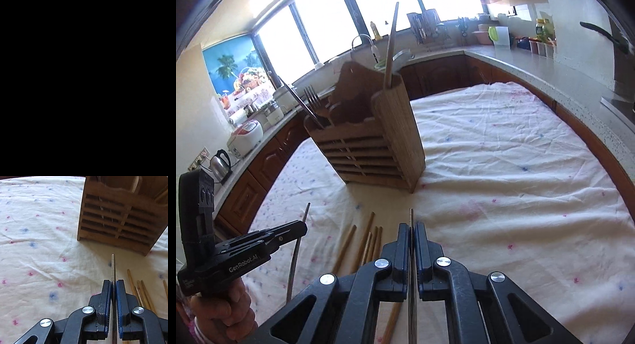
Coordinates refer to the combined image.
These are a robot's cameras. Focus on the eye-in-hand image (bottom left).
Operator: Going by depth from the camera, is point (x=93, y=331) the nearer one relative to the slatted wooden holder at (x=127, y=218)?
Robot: yes
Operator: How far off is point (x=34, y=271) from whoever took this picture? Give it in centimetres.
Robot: 20.3
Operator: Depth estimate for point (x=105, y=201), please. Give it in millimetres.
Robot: 184
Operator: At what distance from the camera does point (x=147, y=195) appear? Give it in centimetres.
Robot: 20.2
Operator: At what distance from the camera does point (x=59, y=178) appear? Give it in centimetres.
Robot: 39.7
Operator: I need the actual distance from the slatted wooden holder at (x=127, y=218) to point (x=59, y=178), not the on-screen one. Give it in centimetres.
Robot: 32.7
